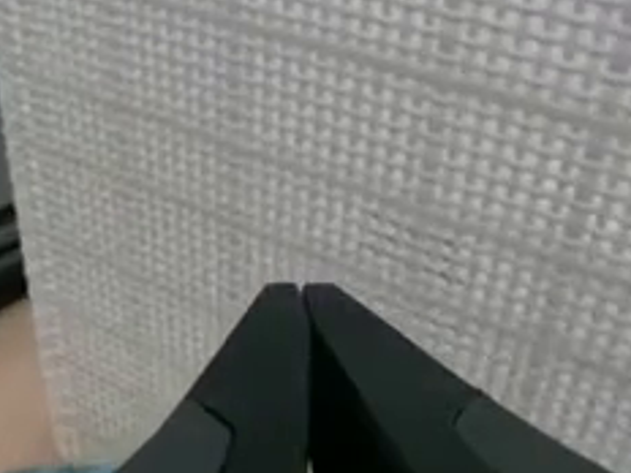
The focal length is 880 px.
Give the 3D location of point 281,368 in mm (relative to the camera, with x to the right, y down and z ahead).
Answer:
(-3, 12, 82)

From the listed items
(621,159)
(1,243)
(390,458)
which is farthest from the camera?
(1,243)

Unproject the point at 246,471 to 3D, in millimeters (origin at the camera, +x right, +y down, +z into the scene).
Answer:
(-5, 17, 64)

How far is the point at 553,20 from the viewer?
148 mm

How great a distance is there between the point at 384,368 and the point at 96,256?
169mm

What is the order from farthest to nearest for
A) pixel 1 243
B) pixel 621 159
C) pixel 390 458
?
pixel 1 243, pixel 621 159, pixel 390 458

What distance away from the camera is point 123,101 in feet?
0.678

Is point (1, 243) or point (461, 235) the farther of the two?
point (1, 243)

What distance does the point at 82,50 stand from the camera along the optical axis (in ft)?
0.672

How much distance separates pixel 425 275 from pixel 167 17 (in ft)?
0.259

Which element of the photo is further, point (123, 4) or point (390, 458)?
point (123, 4)

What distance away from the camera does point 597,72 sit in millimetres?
148

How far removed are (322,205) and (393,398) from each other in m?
0.120

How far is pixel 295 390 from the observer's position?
78 millimetres

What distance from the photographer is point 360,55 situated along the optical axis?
17.0 centimetres

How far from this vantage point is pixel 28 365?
0.332m

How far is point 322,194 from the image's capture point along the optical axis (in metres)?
0.193

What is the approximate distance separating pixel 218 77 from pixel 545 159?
0.072 metres

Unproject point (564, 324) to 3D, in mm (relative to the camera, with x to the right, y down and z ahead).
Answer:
(47, 17, 178)

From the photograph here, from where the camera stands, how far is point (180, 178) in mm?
210

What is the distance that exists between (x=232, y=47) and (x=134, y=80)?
30 millimetres

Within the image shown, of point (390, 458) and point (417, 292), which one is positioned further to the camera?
point (417, 292)
